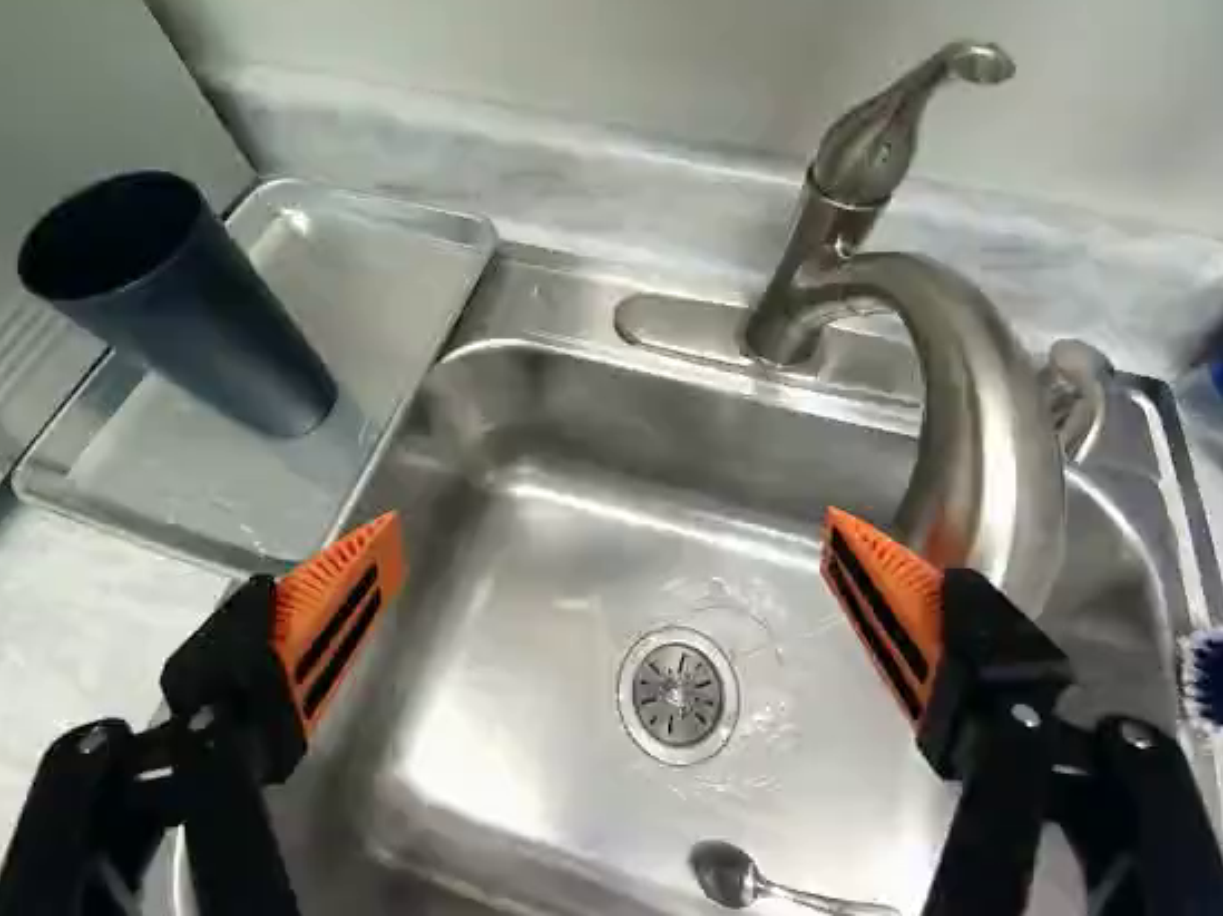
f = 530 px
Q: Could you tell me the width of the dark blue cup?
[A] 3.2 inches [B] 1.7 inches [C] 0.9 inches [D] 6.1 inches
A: A
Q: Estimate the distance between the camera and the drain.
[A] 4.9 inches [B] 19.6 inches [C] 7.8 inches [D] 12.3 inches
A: B
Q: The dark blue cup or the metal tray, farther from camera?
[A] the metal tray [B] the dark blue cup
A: A
